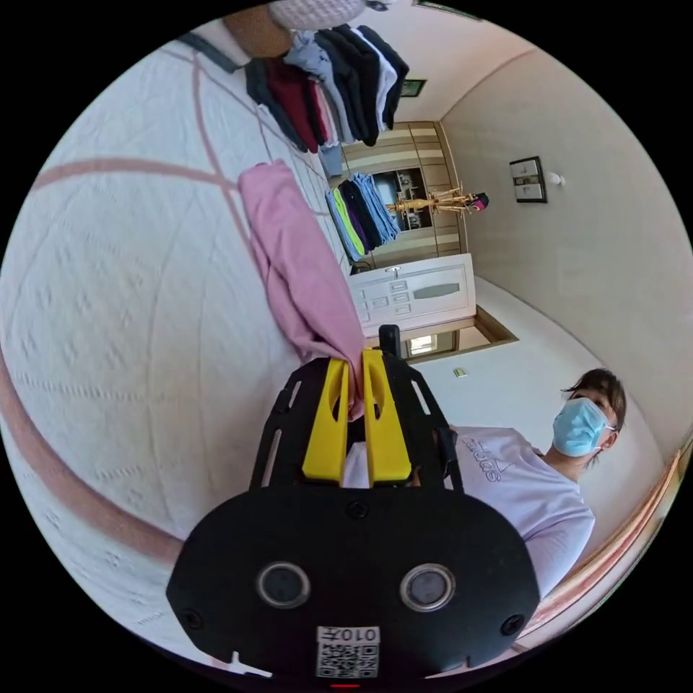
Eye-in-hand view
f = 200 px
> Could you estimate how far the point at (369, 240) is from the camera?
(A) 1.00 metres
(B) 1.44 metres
A
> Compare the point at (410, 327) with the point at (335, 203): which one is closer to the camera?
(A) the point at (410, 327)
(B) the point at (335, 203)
B
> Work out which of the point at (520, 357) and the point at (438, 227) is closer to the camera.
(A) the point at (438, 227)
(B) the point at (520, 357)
B
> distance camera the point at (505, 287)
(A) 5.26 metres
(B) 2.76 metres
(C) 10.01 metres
B
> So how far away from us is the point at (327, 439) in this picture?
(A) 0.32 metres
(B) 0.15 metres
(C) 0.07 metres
C
